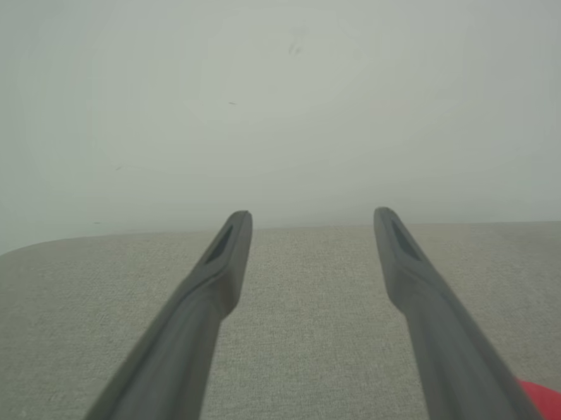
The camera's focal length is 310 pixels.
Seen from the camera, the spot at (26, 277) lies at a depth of 39.2 centimeters.
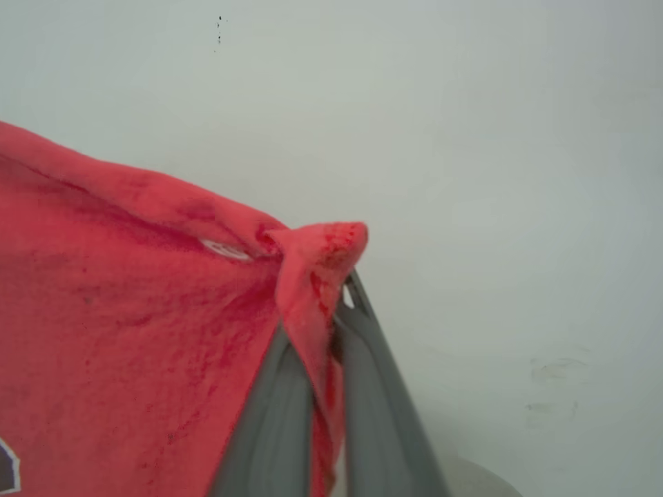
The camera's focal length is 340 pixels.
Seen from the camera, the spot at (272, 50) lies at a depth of 47.5 centimeters.
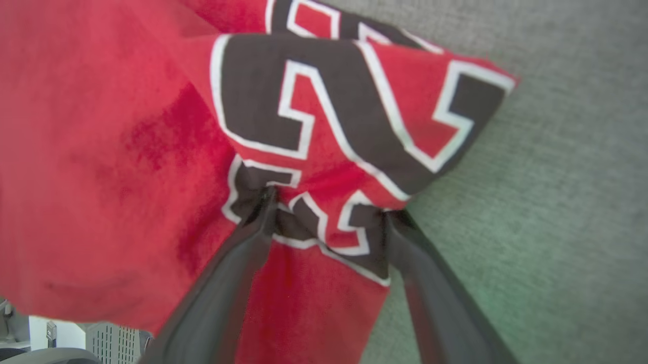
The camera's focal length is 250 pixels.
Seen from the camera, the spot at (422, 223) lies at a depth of 8.2 centimeters.
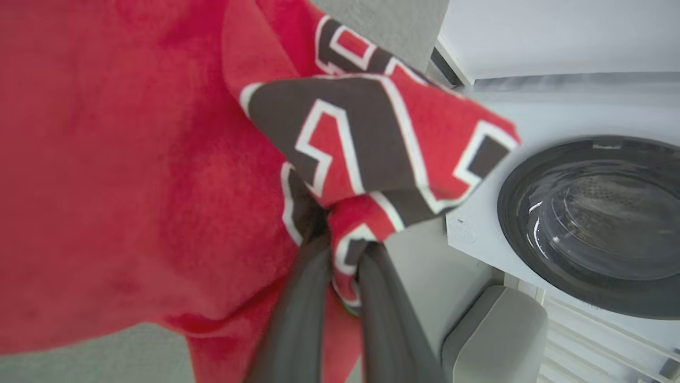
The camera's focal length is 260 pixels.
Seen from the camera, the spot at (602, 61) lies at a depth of 55.7 centimeters.
